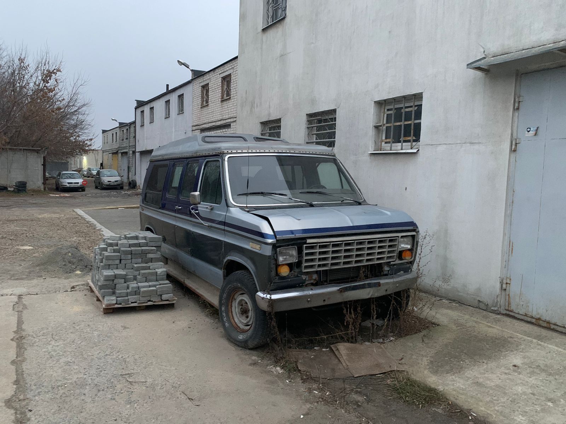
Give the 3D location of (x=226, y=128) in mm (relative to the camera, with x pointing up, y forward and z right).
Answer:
(3207, 17703, -2186)

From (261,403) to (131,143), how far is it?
37.8m

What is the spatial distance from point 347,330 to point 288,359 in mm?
796

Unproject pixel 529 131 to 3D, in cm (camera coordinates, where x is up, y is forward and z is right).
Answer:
(94, 536, 287)

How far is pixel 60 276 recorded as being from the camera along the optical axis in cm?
741

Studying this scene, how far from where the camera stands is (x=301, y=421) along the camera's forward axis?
3.41m

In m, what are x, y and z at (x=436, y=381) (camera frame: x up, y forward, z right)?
(-1.49, 4.02, 1.34)

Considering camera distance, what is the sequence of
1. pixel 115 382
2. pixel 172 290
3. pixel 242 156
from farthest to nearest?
pixel 172 290 > pixel 242 156 > pixel 115 382

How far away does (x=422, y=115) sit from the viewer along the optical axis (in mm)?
6703

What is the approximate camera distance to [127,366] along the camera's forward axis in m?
4.23

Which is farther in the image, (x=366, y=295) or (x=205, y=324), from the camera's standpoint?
(x=205, y=324)

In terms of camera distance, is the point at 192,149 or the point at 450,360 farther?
the point at 192,149

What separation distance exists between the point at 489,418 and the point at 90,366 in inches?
133

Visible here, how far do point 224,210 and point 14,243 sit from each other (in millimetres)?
7257

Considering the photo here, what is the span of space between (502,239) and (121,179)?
32.5m

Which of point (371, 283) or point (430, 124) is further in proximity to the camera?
point (430, 124)

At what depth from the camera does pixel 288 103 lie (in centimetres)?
994

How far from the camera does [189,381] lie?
3.99m

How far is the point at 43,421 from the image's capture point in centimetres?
329

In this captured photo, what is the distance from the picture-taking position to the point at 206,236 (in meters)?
5.47

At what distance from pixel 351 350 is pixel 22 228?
11.3m

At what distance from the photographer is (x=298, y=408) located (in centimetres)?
358

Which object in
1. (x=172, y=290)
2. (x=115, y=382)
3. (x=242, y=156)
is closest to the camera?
(x=115, y=382)
